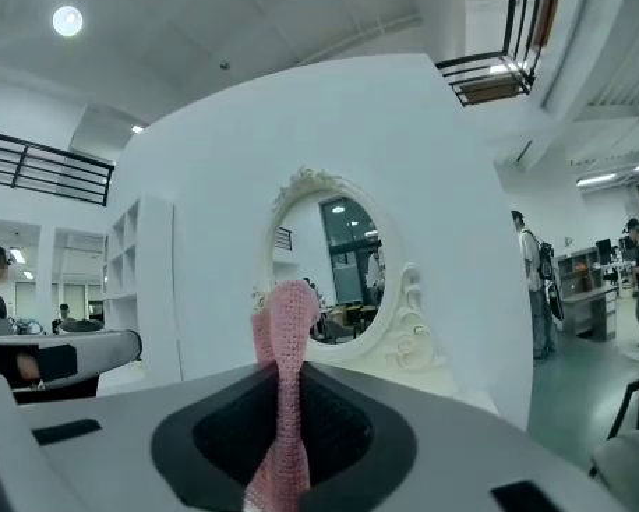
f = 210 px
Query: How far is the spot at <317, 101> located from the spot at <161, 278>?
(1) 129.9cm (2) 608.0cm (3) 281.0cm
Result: (1)
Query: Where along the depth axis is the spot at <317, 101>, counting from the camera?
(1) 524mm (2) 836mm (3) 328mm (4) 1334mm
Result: (2)
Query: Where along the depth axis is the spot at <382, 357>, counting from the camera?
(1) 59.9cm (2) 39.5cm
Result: (1)
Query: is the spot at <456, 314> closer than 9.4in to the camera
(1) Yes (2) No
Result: (2)
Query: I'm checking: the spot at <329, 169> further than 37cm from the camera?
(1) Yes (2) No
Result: (1)
